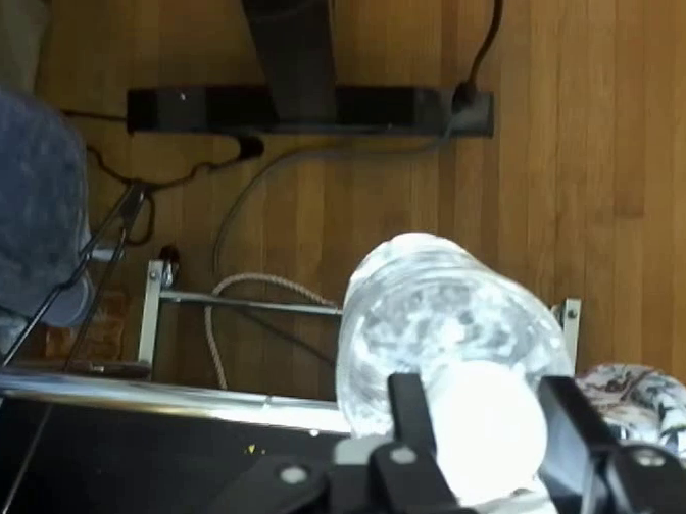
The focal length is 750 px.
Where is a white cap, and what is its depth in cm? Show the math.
Pixel: (485, 412)
Endpoints: (478, 361), (500, 497)
Apparent span = √((500 - 478)² + (497 - 361)²) = 138 px
Actual span ≈ 3.2 cm
Distance from the camera = focal length × actual span / apparent span = 750 × 3.2 / 138 = 17.4 cm
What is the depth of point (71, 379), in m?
0.502
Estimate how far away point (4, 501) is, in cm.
91.2
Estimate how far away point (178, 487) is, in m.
0.908
